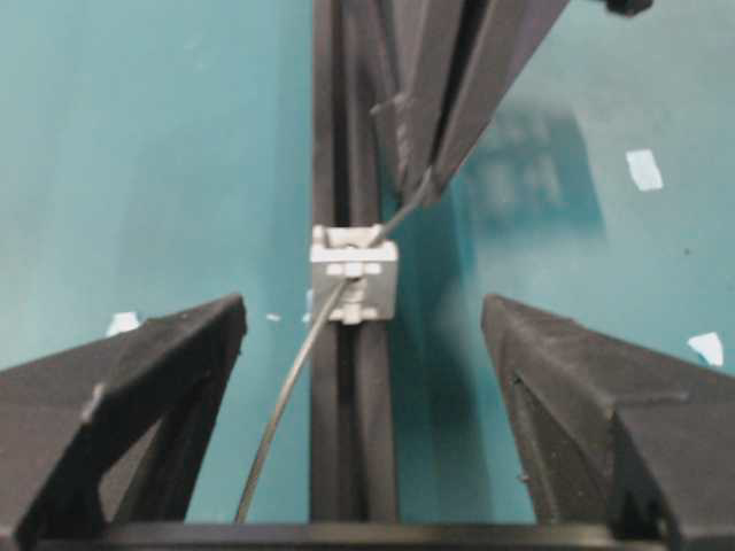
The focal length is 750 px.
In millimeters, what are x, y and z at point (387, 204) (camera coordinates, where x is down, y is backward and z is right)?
(-28, -253, 8)

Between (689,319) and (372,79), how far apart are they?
0.407 feet

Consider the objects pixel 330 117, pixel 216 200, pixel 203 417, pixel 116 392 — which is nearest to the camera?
pixel 116 392

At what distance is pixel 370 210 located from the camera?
8.05 inches

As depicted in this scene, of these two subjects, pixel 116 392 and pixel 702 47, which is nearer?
pixel 116 392

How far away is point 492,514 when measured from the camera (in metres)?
0.20

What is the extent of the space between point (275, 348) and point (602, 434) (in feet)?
0.48

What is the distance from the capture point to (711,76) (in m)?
0.29

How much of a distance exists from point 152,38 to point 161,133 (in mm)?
53

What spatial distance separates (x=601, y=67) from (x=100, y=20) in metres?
0.20

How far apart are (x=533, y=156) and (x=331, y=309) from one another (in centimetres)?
12.7

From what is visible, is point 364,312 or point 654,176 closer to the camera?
point 364,312

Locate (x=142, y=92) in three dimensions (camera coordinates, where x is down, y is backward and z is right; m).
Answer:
(-0.073, -0.280, -0.083)

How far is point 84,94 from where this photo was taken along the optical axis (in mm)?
278

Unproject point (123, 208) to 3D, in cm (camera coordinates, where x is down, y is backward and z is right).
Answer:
(-2.6, -24.9, -8.0)

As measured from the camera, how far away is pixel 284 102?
0.28 m

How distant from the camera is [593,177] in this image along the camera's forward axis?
26.3cm

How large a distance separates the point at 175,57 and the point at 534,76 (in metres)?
0.14

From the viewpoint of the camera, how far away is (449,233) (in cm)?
24.7

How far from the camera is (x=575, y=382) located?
0.309 ft

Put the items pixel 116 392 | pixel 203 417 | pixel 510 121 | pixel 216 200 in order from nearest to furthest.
pixel 116 392 → pixel 203 417 → pixel 216 200 → pixel 510 121

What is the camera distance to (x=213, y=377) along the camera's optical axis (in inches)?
5.39

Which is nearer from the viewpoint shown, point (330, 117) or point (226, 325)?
point (226, 325)
